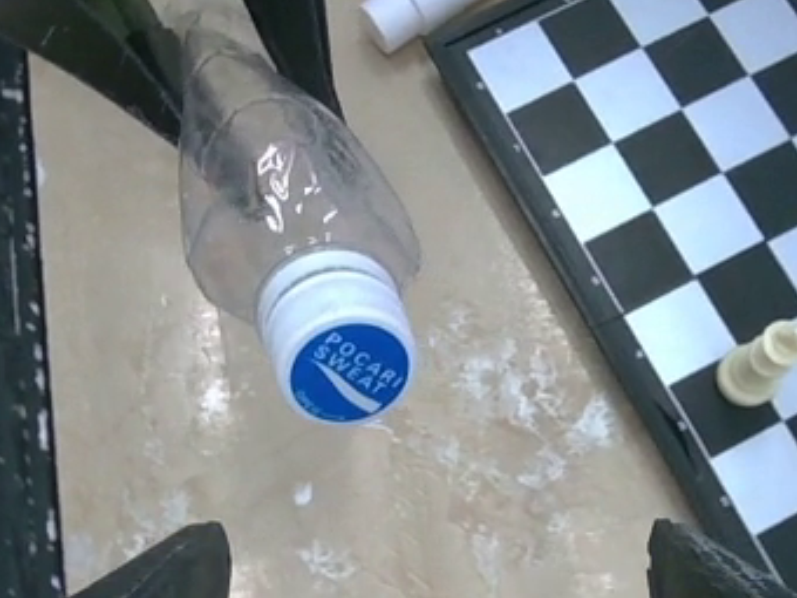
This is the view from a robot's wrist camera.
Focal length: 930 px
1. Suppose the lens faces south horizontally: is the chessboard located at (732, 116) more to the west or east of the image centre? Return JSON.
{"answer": "west"}
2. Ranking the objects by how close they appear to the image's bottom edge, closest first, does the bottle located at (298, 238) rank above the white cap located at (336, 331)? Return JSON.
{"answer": "no"}
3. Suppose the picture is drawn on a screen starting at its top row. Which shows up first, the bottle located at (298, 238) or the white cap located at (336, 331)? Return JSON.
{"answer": "the bottle"}
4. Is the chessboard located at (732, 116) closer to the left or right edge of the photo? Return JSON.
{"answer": "right"}
